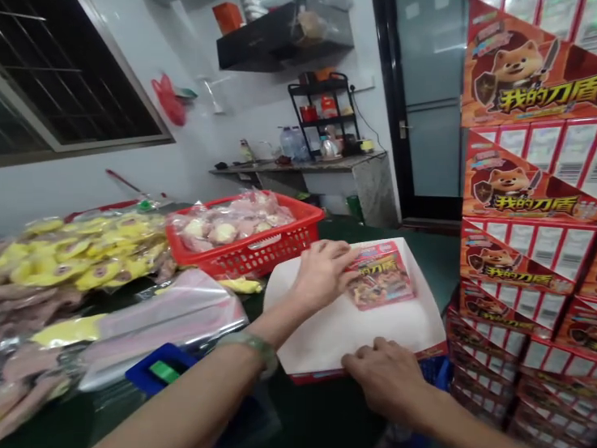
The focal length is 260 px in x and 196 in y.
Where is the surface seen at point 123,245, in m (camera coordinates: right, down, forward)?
(-0.457, 0.077, 0.805)

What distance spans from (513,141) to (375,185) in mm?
1573

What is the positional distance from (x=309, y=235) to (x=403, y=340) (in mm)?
358

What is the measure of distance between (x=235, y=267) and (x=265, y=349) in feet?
1.152

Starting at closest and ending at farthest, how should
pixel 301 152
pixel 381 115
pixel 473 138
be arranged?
pixel 473 138 → pixel 381 115 → pixel 301 152

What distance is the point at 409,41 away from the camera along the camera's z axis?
4.415ft

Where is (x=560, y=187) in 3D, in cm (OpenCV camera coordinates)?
(29.8, -5.5, 23.9)

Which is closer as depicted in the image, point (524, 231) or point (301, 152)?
point (524, 231)

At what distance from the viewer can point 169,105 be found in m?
2.249

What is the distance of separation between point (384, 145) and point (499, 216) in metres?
1.667

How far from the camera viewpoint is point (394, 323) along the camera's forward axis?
1.280 feet

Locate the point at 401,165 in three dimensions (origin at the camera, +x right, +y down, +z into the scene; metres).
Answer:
(0.791, -0.604, 1.856)

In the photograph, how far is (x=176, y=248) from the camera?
1.900 feet

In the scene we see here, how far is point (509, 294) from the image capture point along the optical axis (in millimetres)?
373

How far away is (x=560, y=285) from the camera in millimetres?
301

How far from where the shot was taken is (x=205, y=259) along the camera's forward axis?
53.7 centimetres

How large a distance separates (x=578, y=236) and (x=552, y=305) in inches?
7.21

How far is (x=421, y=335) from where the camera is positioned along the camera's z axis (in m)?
0.353

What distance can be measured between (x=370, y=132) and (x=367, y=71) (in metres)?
0.458

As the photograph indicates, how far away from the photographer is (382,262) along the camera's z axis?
35.6 centimetres

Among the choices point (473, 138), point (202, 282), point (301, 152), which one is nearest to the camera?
point (473, 138)

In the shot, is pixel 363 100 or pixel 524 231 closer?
pixel 524 231

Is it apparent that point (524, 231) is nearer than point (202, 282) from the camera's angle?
Yes
